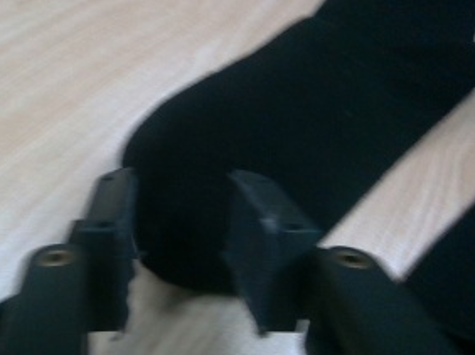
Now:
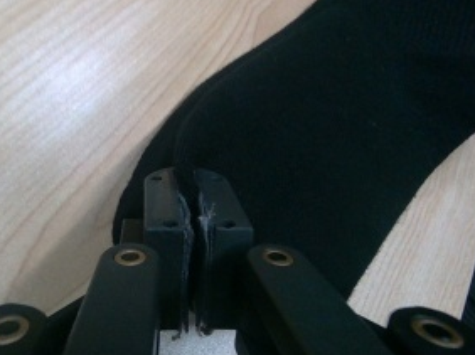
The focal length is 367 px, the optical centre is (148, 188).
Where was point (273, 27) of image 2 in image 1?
out of view
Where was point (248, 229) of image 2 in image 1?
on the gripper
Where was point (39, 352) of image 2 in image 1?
on the gripper
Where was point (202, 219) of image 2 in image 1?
on the gripper
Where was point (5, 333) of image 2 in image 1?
on the gripper
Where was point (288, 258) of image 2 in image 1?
on the gripper
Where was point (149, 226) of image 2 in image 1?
on the gripper
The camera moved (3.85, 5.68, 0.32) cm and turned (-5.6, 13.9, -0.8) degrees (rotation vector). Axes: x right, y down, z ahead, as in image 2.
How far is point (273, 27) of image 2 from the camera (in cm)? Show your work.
In image 1: out of view, so can't triangulate
Depth by eye ≈ 17.4 cm
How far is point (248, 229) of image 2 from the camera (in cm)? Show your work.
In image 1: it moves with the camera, so can't triangulate
Depth by eye ≈ 7.9 cm
